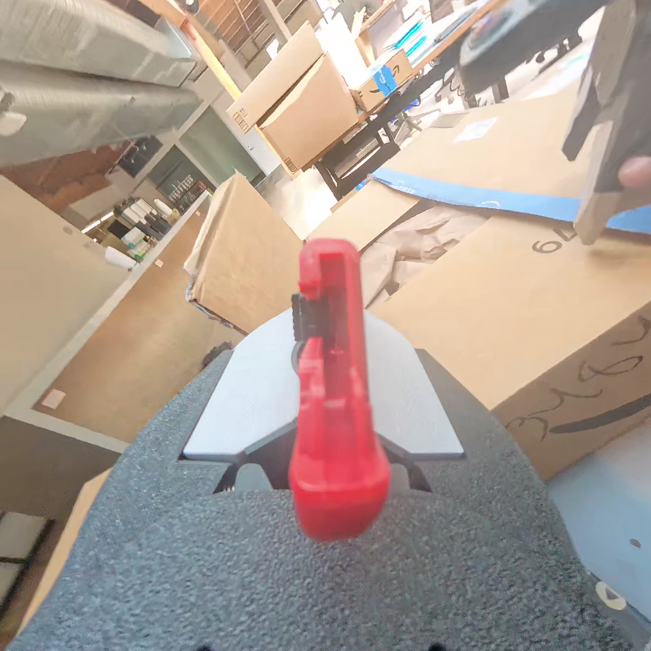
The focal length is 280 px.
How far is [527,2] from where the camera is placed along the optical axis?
0.16m

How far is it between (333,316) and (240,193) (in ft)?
1.80

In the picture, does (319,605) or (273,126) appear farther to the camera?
(273,126)

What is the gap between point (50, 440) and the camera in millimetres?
1399

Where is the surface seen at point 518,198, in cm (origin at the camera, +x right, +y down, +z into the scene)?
(22.5, -14.9, 32.1)

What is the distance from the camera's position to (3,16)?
179.2 centimetres

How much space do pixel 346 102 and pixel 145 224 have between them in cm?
350.8

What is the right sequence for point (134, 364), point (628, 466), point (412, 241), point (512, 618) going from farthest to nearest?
point (134, 364) → point (412, 241) → point (628, 466) → point (512, 618)

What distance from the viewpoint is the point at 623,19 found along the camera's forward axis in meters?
0.16

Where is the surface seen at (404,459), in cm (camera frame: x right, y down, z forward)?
(1.8, 3.0, 6.3)

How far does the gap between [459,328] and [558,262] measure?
9.9 cm

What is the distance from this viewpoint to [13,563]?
2535 mm

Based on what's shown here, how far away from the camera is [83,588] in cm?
4.4

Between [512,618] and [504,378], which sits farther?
[504,378]

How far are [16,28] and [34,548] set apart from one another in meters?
4.33

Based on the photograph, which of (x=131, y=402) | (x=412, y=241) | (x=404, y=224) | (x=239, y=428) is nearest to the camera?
(x=239, y=428)

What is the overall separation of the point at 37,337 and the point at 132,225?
200.1 cm

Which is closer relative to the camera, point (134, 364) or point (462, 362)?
point (462, 362)

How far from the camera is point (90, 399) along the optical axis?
71.06 inches

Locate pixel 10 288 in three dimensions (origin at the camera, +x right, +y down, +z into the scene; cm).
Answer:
(-428.2, -51.5, 374.7)

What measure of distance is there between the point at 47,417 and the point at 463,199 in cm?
194.8

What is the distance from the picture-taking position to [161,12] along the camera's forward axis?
3.75 meters

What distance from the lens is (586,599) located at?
0.143 feet
